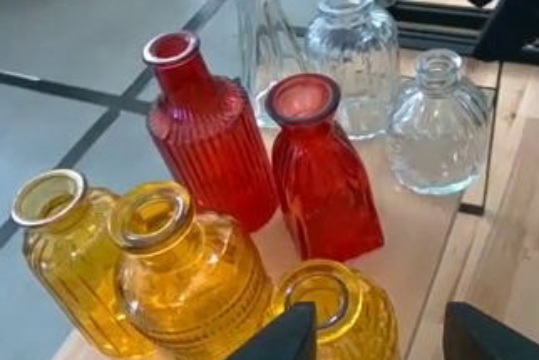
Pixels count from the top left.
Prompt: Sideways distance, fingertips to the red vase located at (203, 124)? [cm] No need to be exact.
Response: left 8

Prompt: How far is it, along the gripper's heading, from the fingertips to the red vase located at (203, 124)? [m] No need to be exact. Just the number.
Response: 0.19

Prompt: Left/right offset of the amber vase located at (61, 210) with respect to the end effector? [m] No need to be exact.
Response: left 0.13

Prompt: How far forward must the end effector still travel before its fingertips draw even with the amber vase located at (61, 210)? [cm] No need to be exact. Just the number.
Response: 13

